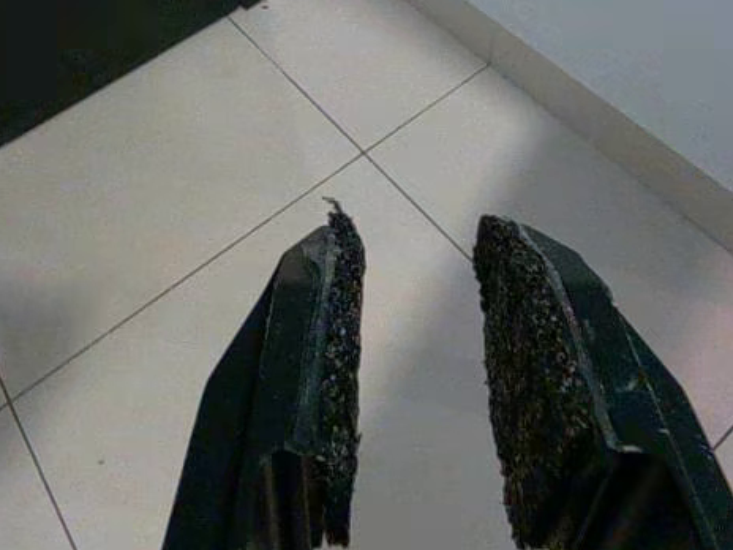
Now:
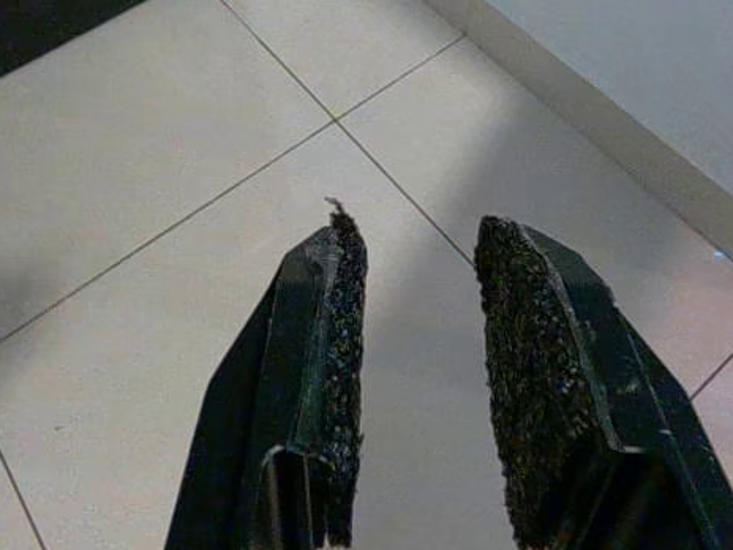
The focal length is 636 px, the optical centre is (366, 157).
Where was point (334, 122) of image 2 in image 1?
[362, 154]
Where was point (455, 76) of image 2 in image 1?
[480, 105]
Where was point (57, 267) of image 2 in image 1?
[99, 303]
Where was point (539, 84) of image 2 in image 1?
[564, 110]
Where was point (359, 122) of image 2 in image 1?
[386, 154]
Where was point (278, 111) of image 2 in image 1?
[308, 145]
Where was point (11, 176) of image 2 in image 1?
[55, 215]
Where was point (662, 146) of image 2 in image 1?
[691, 168]
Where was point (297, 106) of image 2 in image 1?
[326, 139]
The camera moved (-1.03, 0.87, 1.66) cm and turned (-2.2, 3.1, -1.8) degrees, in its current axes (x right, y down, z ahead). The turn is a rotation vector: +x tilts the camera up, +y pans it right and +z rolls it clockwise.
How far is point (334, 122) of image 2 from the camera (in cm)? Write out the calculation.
Match in image 1: (362, 154)
Lens distortion: small
Without the rotation = (362, 154) rotated by (2.2, -3.1, 1.8) degrees = (328, 129)
Disparity in y = 129 - 122 = 7 px, too small to triangulate
Depth ~ 95.7 cm
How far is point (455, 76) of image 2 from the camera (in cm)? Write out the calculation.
Match in image 1: (480, 105)
Lens distortion: small
Without the rotation = (480, 105) rotated by (2.2, -3.1, 1.8) degrees = (447, 84)
Disparity in x = 447 - 455 = -8 px, too small to triangulate
Depth ~ 99.7 cm
